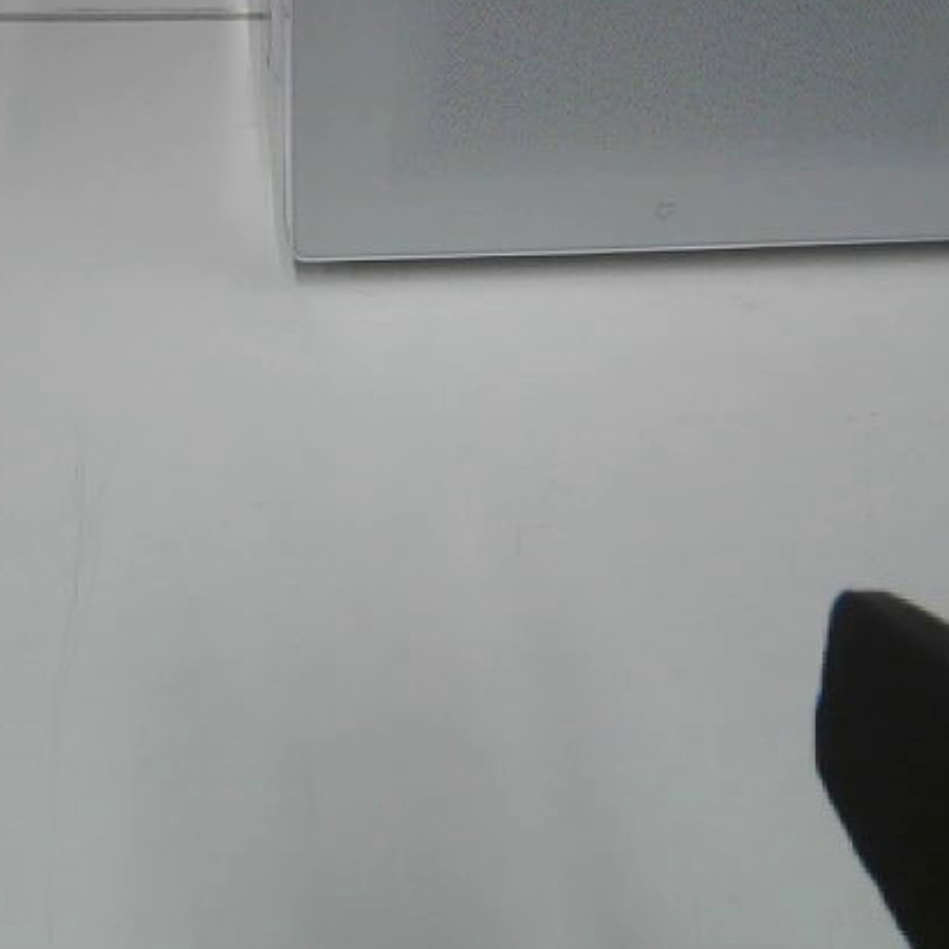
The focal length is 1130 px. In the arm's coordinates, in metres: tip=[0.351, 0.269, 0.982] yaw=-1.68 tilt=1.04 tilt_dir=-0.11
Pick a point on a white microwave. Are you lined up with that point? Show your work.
White microwave: pixel (676, 97)
Spot straight below the gripper: below the image
Offset right in the image ≈ 0.138 m
Offset up in the image ≈ 0.365 m
Image right, in the arm's axes = (cos(yaw), sin(yaw)) = (cos(-1.68), sin(-1.68)) = (-0.109, -0.994)
Image up, in the arm's axes = (-sin(yaw), cos(yaw)) = (0.994, -0.109)
Move = offset right · image right + offset up · image up = 0.138 · (-0.109, -0.994) + 0.365 · (0.994, -0.109) = (0.348, -0.177) m
New position = tip + move = (0.351, 0.269) + (0.348, -0.177) = (0.699, 0.092) m
Length of the move = √(0.348² + (-0.177)²) = 0.390 m
Lined up (within 0.02 m)? 0.390 ≥ 0.02, so no
